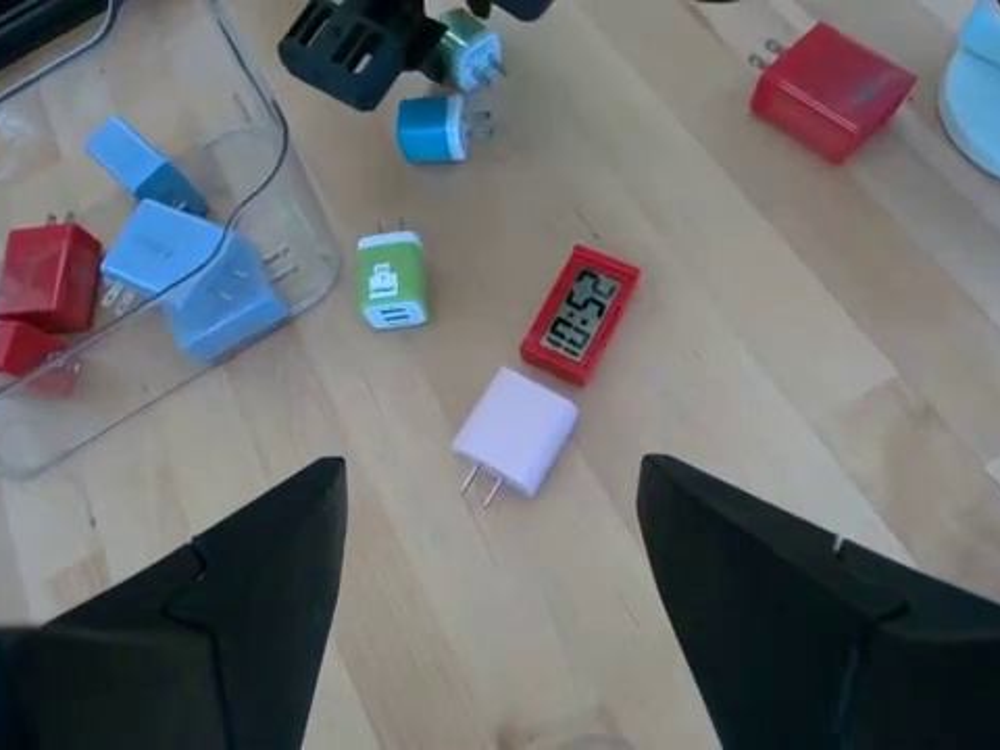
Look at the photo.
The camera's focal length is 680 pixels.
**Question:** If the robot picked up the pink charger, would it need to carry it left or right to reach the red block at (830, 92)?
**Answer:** right

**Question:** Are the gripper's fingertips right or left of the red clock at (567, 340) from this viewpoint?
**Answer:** left

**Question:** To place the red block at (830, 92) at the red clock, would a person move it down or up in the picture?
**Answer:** down

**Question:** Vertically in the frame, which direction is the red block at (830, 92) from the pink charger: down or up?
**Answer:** up

